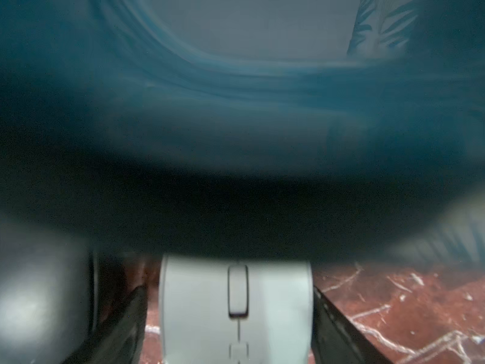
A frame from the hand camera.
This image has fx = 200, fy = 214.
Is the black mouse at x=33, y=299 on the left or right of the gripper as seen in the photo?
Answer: Left
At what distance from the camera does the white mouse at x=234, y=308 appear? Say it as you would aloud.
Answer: Sixty-nine millimetres
